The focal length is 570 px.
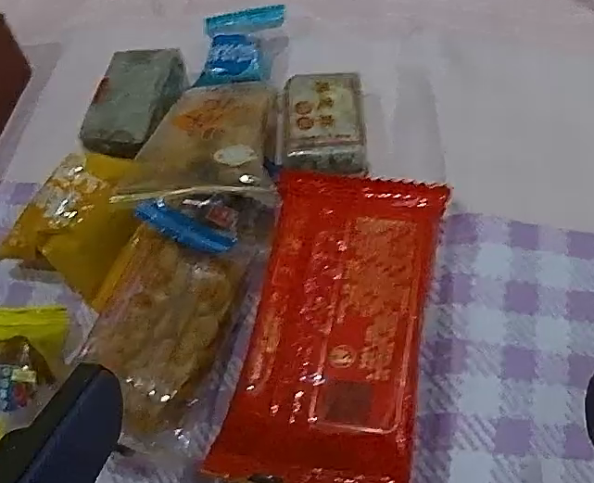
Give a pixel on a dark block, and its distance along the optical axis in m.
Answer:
(136, 108), 0.236 m

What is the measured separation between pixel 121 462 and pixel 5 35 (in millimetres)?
232

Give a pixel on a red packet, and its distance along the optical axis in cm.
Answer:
(340, 326), 17.2 cm

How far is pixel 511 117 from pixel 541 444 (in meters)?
0.142

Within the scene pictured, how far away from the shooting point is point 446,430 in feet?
0.569

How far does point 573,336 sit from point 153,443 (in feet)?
0.481

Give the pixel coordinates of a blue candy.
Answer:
(238,47)

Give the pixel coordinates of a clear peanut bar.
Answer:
[173,317]

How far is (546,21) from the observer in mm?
268

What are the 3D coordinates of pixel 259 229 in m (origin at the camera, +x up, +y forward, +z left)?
(0.004, 0.214, 0.014)

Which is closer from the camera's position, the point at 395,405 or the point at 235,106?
the point at 395,405

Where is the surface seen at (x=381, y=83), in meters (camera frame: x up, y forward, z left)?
(0.073, 0.258, -0.039)

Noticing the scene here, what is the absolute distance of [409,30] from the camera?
0.904ft

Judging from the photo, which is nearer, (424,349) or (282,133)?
(424,349)

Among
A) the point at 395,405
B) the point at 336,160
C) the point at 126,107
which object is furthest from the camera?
the point at 126,107

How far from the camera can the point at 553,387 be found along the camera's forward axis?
175mm

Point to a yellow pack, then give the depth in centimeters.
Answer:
[71, 223], 20.5 centimeters

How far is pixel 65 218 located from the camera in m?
0.205

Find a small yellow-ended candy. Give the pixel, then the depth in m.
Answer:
(16, 363), 0.185 m

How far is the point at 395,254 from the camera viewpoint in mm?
182

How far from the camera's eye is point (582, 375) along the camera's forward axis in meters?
0.176

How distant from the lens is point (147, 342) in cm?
18.3

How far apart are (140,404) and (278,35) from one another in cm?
19.9
